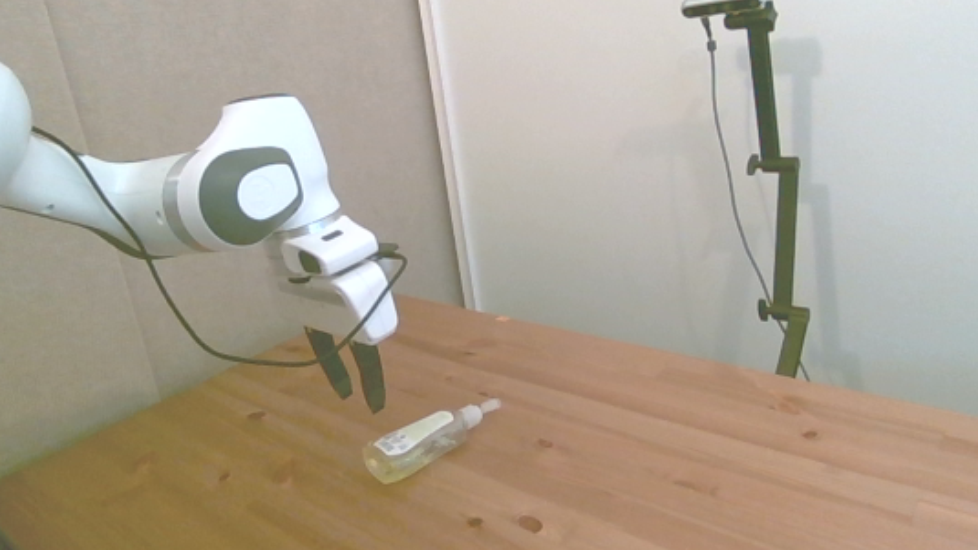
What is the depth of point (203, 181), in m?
0.616
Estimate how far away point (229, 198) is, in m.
0.620
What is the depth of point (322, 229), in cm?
72.5
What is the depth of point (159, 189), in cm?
64.0
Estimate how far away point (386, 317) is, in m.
0.713
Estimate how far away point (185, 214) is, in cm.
62.4
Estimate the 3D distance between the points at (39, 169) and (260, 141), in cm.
17.7
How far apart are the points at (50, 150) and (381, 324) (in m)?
0.322
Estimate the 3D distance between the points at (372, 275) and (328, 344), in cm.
15.4
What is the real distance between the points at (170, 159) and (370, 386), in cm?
30.4
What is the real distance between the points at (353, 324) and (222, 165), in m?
0.201
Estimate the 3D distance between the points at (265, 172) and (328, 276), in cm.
11.9
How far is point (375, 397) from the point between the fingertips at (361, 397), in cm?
4.1
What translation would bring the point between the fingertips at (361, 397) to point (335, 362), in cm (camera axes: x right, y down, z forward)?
-3.1, -3.7, 1.0
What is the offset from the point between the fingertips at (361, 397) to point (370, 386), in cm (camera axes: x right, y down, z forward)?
1.7, -2.2, -4.2
